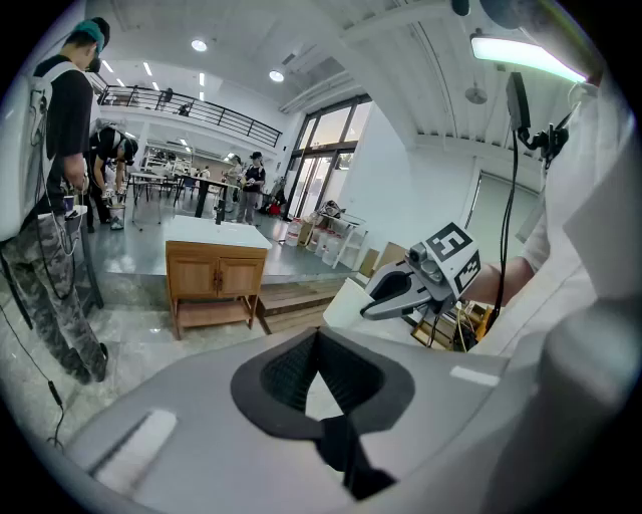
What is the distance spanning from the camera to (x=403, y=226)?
2159mm

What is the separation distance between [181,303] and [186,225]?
2.078 feet

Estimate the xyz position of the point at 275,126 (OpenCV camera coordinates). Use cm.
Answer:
(-154.0, -452.5, 422.5)

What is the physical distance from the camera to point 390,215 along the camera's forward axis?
7.554 feet

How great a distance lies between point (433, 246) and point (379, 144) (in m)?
3.170

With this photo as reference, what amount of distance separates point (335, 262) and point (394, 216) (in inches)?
48.03

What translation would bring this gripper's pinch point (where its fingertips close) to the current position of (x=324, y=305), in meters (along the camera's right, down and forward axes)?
(0.047, 0.499, 1.535)

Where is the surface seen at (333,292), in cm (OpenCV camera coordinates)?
(17.0, 44.3, 181.0)

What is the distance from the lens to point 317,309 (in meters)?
1.548

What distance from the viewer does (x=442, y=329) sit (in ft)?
5.216

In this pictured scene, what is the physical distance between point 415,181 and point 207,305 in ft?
9.860

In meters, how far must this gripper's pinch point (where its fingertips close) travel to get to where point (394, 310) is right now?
0.129

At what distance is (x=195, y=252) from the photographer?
64.6 cm

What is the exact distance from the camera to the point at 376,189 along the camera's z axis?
2.453m

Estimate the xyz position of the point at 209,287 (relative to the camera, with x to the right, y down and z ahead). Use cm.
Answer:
(-64.9, 18.4, 76.7)

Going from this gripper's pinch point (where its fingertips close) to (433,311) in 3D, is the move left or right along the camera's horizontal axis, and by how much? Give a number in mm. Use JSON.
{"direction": "right", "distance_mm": 164}

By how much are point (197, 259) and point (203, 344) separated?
1.985ft

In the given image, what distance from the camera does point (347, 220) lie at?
8.234 feet

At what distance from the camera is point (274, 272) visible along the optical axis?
162.5 centimetres

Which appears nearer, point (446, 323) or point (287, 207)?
point (446, 323)

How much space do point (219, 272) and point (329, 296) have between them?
1210 millimetres

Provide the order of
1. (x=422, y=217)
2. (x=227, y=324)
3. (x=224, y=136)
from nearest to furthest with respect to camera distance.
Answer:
1. (x=227, y=324)
2. (x=422, y=217)
3. (x=224, y=136)

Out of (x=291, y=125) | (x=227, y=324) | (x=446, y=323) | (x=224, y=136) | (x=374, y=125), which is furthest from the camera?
(x=291, y=125)

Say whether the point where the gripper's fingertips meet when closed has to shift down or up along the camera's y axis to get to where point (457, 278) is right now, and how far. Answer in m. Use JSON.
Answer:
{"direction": "up", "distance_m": 0.026}

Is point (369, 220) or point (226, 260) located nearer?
point (226, 260)

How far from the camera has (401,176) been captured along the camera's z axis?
212.8 cm

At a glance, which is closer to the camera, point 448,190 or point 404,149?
point 448,190
